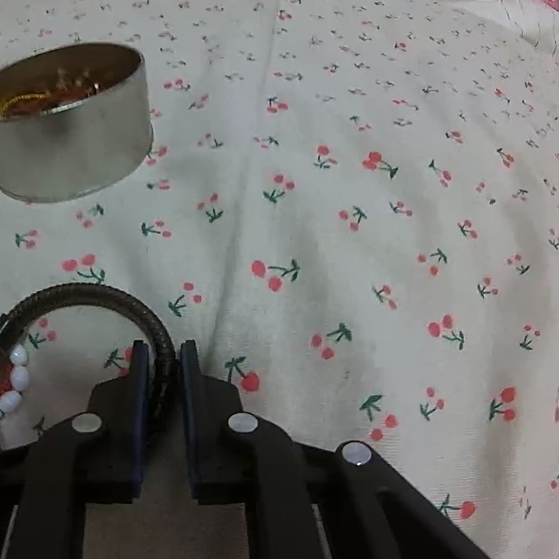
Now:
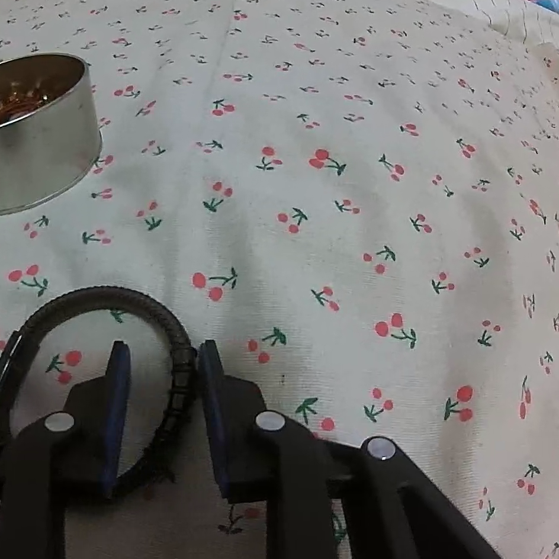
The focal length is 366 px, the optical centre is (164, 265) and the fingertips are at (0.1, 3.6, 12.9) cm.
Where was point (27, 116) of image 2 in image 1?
[80, 103]
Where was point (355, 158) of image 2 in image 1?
[406, 162]
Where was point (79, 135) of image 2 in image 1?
[134, 125]
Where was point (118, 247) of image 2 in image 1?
[179, 239]
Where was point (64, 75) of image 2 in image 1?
[116, 65]
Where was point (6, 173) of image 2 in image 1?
[57, 160]
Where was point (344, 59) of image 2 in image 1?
[388, 64]
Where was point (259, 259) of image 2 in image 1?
[322, 255]
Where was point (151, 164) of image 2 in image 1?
[208, 158]
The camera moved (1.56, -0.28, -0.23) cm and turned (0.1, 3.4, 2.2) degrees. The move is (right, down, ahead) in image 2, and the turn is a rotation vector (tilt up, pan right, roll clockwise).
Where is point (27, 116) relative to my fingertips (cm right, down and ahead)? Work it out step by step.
Same point in image 1: (80, 103)
Lens distortion: too large to triangulate
Estimated depth ≈ 14.1 cm
Right of the camera ≈ -6.0 cm
Down from the camera ≈ -6.5 cm
Offset = (right, down, depth) − fingertips = (-6.0, -6.5, 14.1) − (0.1, 3.6, 12.9) = (-6.1, -10.1, 1.2) cm
Is that point where the fingertips would close? no
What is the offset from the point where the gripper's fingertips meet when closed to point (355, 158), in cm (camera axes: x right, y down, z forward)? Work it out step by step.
Same point in image 1: (406, 162)
Lens distortion: too large to triangulate
Estimated depth ≈ 15.8 cm
Right of the camera ≈ 9.5 cm
Down from the camera ≈ -5.3 cm
Offset = (right, down, depth) − fingertips = (9.5, -5.3, 15.8) − (0.1, 3.6, 12.9) = (9.4, -8.9, 2.9) cm
Is that point where the fingertips would close? no
